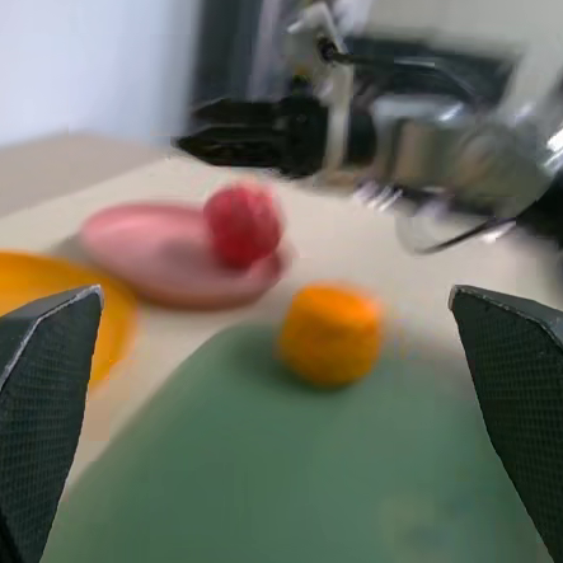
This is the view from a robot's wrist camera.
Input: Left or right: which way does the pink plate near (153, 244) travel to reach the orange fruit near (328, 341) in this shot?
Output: Right
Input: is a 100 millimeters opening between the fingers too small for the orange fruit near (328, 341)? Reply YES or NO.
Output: NO
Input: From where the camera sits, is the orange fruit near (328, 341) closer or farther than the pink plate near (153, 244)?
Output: Closer
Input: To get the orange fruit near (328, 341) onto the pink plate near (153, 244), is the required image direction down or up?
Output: Up
